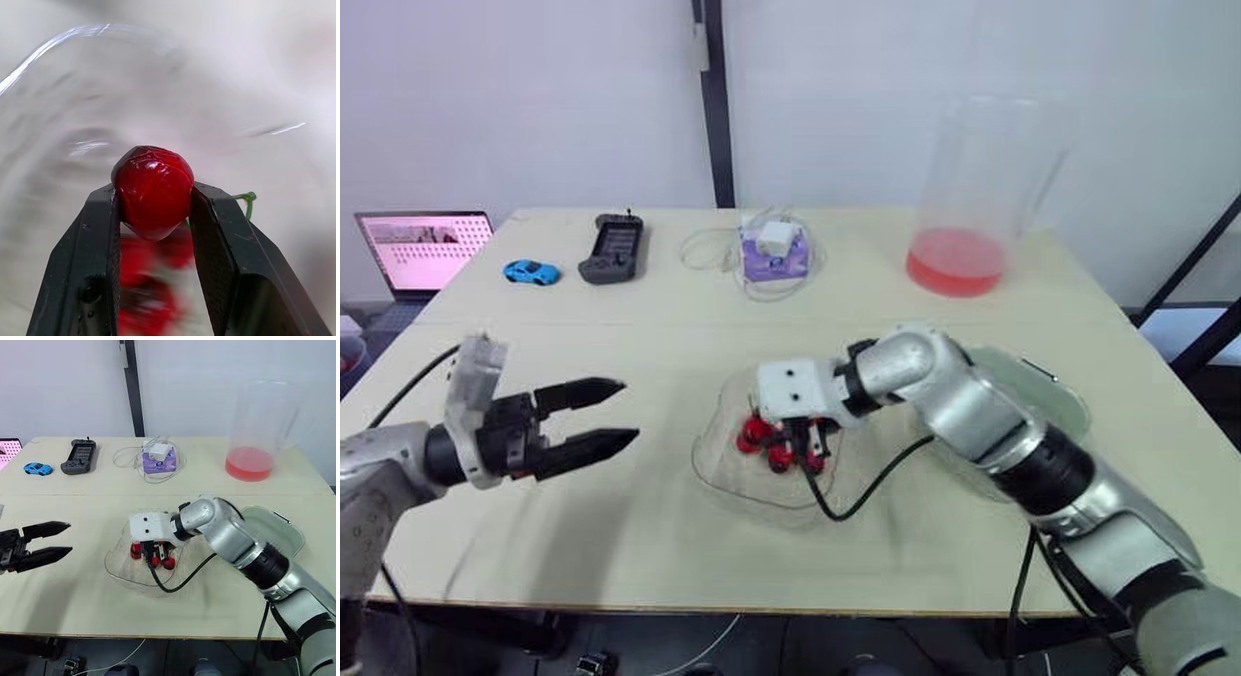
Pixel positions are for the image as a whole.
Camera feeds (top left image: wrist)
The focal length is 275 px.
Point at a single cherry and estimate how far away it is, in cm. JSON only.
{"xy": [152, 184], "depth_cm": 8.2}
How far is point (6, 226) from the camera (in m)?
0.147
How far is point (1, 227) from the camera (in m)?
0.147
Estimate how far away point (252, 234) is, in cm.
6.4
